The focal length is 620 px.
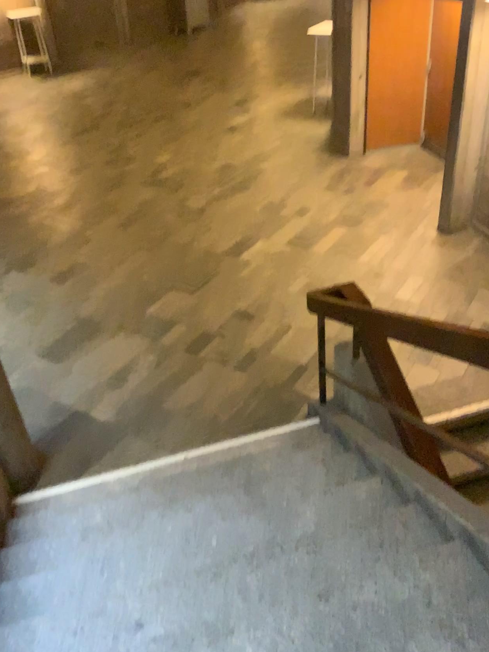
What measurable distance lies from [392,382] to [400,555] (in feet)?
3.34

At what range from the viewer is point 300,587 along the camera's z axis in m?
2.33

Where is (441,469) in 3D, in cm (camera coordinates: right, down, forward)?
(105, 77, 330)

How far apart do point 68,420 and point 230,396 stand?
3.81 feet

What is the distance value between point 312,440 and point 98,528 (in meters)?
1.36

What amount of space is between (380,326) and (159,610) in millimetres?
1449

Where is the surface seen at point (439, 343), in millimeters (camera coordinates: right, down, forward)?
(737, 69, 2351)

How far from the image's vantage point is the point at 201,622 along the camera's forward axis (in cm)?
224

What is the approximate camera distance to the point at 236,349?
16.4 ft

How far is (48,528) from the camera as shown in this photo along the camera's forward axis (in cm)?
324

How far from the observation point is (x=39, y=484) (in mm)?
3846

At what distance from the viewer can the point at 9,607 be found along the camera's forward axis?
8.43 ft

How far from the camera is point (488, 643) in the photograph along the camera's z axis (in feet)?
6.23

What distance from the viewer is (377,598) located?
7.14 ft

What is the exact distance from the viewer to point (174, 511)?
3.20 meters

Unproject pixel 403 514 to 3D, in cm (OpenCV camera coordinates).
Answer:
(70, 83, 273)

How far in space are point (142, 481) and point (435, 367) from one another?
2392 millimetres

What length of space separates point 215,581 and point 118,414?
2.19 metres
